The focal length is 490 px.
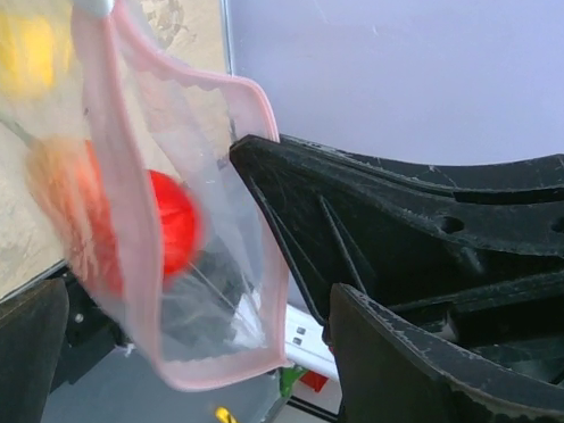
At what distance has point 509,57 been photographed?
0.545 m

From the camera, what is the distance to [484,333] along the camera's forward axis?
18.2cm

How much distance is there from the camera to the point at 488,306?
176 mm

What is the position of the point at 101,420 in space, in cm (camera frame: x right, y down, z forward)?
(-21.2, 24.5, 55.3)

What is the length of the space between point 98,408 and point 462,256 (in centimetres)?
50.5

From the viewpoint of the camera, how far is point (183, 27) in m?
0.547

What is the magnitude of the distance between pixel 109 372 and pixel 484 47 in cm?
55.0

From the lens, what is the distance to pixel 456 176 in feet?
0.630

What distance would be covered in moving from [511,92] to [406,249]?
0.447 meters

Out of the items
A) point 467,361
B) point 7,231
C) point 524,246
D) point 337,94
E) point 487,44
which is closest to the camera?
point 467,361

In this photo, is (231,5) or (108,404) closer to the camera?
(108,404)

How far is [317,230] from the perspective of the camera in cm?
19.2

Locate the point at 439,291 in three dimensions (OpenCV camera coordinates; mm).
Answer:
(55, 29, 183)

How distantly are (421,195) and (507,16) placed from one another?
0.437 meters

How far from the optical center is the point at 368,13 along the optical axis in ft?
1.931

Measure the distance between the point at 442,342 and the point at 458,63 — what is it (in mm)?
534

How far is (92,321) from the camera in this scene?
0.501 meters

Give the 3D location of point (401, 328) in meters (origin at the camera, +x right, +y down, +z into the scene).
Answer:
(0.025, 0.024, 0.107)

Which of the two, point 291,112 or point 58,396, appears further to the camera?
point 291,112

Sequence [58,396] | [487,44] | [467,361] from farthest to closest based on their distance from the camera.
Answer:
1. [487,44]
2. [58,396]
3. [467,361]

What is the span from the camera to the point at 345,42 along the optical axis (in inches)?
24.33

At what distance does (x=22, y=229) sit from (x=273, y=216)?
32.2cm

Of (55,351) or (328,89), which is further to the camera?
(328,89)
